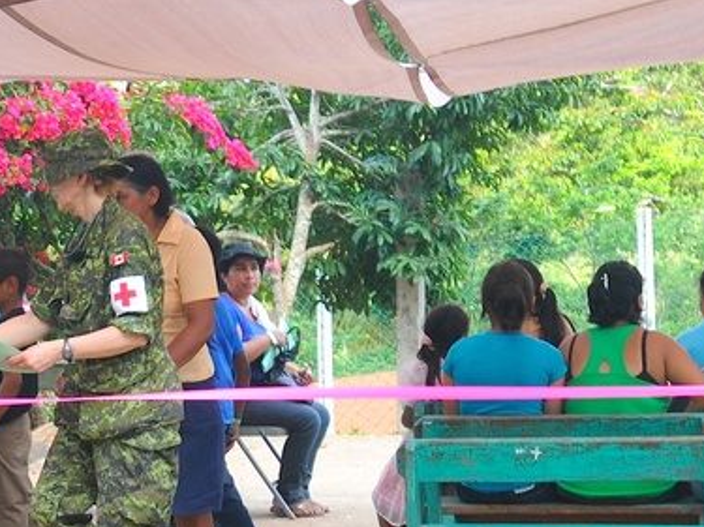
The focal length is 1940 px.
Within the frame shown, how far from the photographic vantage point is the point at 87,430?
5.82m

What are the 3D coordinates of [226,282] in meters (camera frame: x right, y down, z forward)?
(-0.59, 0.09, 9.01)

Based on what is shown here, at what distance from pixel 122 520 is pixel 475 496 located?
1533mm

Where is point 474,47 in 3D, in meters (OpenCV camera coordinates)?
(0.52, -0.92, 8.30)

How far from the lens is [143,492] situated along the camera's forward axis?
5.81 metres

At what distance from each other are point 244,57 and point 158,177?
7.25 ft

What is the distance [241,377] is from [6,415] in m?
1.04

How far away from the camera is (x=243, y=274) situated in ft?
30.5

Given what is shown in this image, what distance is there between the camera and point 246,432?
9.80m

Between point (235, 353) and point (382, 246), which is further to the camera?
point (382, 246)

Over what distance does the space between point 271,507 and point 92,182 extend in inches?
185

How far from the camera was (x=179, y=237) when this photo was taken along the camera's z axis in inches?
243

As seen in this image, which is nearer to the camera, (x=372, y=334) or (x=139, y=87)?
(x=139, y=87)

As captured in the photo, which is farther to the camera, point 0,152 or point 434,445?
point 0,152

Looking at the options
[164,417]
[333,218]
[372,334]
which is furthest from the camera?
[372,334]

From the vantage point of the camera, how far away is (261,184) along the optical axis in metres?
15.6

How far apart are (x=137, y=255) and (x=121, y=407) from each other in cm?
46

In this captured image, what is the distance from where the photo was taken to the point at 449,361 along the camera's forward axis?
719cm

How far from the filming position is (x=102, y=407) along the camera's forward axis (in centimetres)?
579

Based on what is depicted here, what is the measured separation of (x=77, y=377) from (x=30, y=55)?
2.75m

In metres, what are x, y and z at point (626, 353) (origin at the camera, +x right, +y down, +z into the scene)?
(0.96, 0.32, 6.90)

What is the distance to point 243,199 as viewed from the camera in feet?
51.2

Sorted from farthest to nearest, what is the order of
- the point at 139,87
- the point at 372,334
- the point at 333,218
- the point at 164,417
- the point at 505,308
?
the point at 372,334
the point at 333,218
the point at 139,87
the point at 505,308
the point at 164,417
